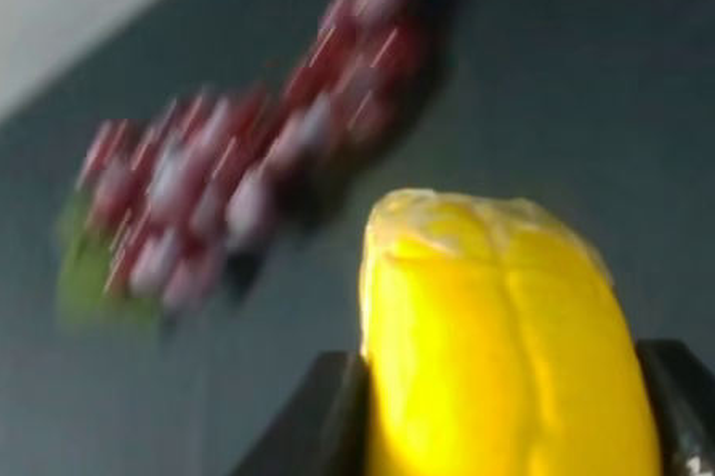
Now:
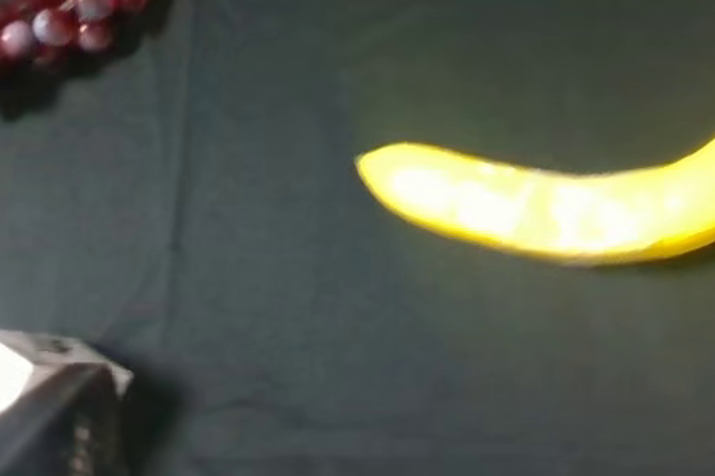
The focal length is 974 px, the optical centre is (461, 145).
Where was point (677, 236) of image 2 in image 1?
out of view
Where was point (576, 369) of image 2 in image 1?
out of view
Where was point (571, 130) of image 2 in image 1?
out of view
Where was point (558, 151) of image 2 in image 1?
out of view
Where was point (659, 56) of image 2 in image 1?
out of view
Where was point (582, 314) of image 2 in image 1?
out of view
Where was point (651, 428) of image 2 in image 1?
out of view
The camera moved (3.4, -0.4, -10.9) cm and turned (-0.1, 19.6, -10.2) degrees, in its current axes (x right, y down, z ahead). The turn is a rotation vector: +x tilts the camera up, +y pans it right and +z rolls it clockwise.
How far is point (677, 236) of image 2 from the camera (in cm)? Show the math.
In image 1: out of view, so can't triangulate
Estimated depth ≈ 35.9 cm
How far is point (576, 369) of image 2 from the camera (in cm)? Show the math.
In image 1: out of view, so can't triangulate
Estimated depth ≈ 39.3 cm
